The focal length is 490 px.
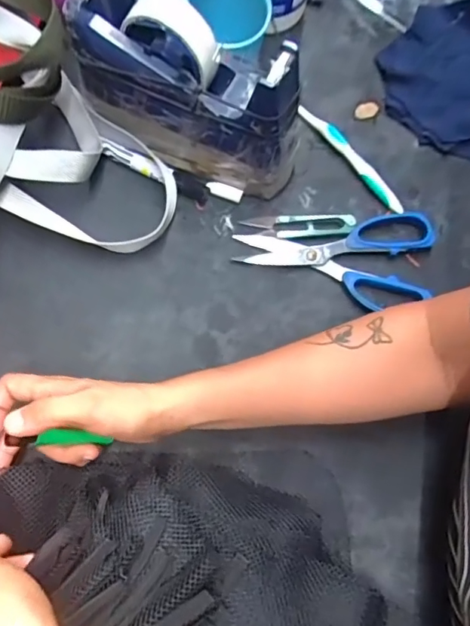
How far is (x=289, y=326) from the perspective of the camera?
17.33 inches

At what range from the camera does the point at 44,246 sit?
440mm

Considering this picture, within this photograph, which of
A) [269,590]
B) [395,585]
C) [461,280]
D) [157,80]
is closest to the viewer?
[269,590]

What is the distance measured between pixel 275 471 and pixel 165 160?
0.998 feet

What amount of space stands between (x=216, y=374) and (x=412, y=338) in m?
0.14

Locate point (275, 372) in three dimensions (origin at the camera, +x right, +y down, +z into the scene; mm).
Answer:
(28, 44, 349)

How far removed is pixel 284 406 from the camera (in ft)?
1.16

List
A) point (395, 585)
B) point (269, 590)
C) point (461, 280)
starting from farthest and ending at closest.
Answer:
point (461, 280)
point (395, 585)
point (269, 590)

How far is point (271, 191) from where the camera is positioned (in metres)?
0.48

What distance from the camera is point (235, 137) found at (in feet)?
1.41

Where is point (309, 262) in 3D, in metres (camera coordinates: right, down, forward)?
(0.065, -0.043, 0.459)

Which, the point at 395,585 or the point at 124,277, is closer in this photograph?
the point at 395,585

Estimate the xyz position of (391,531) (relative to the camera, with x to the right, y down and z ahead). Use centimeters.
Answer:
(12.2, 17.3, 38.3)

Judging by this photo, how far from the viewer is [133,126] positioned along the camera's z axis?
0.46 m

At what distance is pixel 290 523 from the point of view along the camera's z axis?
36.7 centimetres

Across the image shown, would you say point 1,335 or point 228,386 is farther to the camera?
point 1,335

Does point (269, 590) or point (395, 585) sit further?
point (395, 585)

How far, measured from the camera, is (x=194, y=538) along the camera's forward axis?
0.33m

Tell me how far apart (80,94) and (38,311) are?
8.48 inches

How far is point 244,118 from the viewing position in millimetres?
411

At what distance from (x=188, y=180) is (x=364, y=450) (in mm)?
289

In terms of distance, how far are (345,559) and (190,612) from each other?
140 mm

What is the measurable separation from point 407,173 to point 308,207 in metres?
0.10
